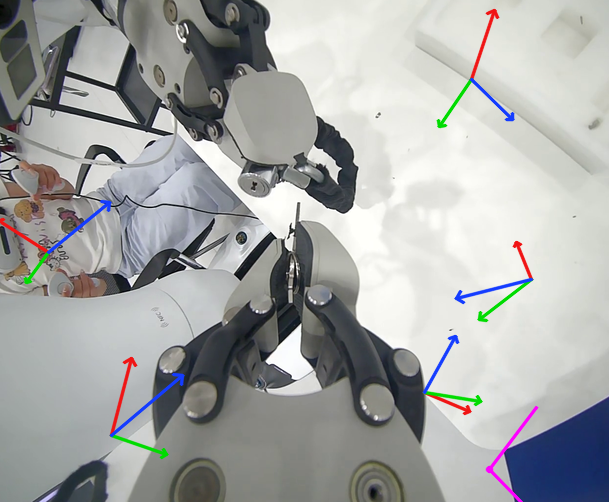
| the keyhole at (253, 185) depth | 11.9 cm. |
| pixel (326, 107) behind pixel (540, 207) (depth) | 10.3 cm. |
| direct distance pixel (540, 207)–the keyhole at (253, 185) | 39.1 cm. |
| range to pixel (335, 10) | 36.2 cm. |
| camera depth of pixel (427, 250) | 37.2 cm. |
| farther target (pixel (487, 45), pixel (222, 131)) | Pixel (487, 45). |
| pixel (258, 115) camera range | 10.2 cm. |
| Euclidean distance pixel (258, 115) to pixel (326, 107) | 36.2 cm. |
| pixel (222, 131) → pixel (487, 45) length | 36.4 cm. |
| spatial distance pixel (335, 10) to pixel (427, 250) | 43.8 cm. |
